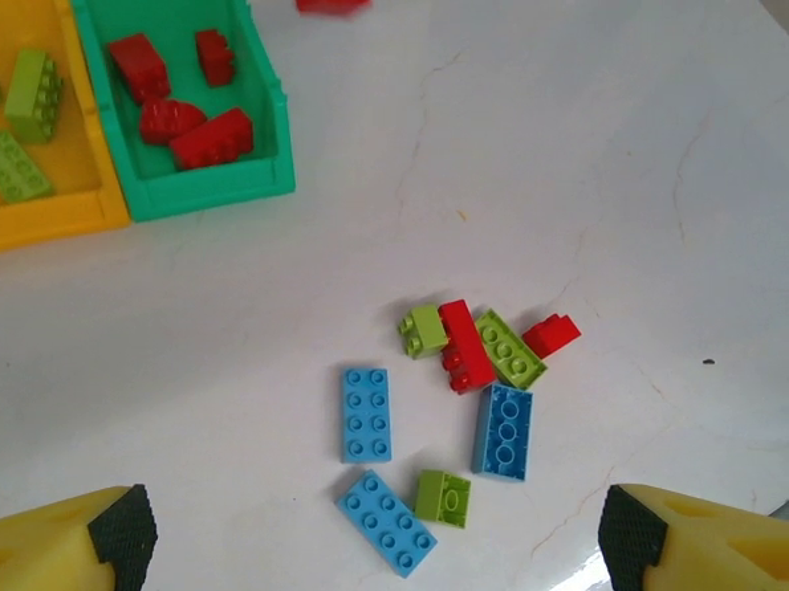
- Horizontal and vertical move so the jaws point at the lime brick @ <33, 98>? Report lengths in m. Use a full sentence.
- Lining the jaws up with the lime brick @ <33, 98> requires a translation of 0.248 meters left and 0.053 meters up.
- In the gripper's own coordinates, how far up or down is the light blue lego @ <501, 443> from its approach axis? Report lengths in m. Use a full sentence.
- For the arm to point straight at the light blue lego @ <501, 443>, its up/down shift in the gripper's own frame is 0.168 meters down.
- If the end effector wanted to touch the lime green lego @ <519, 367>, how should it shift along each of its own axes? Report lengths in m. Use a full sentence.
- The fingertips will meet the lime green lego @ <519, 367> after a gripper-frame move of 0.114 meters right, 0.136 meters down and 0.275 meters forward.
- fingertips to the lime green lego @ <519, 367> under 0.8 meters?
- yep
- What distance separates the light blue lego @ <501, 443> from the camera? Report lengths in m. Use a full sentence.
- The camera sees the light blue lego @ <501, 443> at a depth of 0.368 meters.
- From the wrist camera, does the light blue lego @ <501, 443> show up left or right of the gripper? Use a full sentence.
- The side of the gripper that the light blue lego @ <501, 443> is on is the right.
